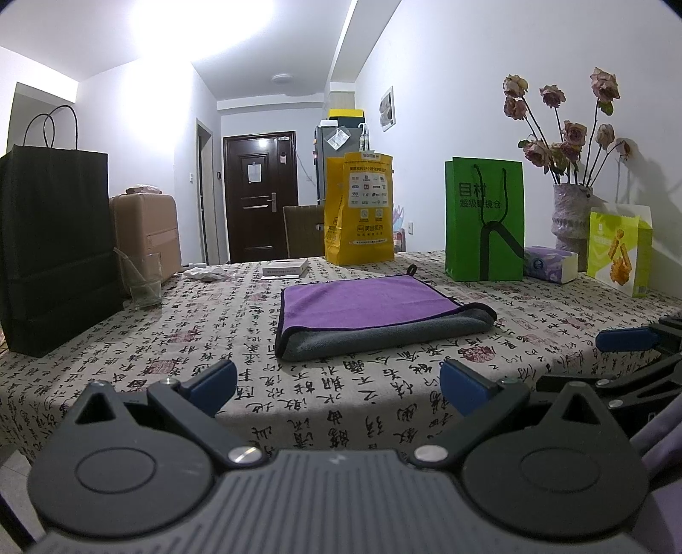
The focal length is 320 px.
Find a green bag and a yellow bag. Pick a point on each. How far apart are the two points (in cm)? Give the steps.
Green bag: at (484, 191), depth ≈ 62.0 cm
Yellow bag: at (358, 203), depth ≈ 83.2 cm
Difference in the image plane ≈ 26.3 cm
Depth difference = 83.2 - 62.0 = 21.2 cm
Distance = sqrt(difference in the image plane^2 + depth difference^2) = sqrt(26.3^2 + 21.2^2) = 33.8 cm
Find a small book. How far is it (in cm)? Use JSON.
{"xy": [285, 268], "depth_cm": 77.5}
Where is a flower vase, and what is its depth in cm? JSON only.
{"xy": [571, 200], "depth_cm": 67.2}
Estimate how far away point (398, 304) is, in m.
0.52
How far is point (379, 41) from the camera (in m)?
2.41
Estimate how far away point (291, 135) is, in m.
4.72
